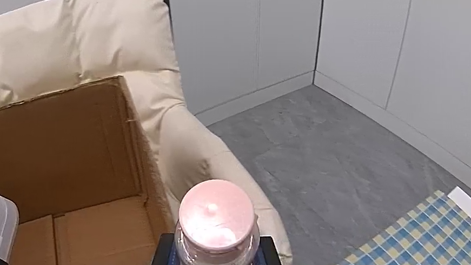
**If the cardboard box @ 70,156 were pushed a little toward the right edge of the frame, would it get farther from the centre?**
no

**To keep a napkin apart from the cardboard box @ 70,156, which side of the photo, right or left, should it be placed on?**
right

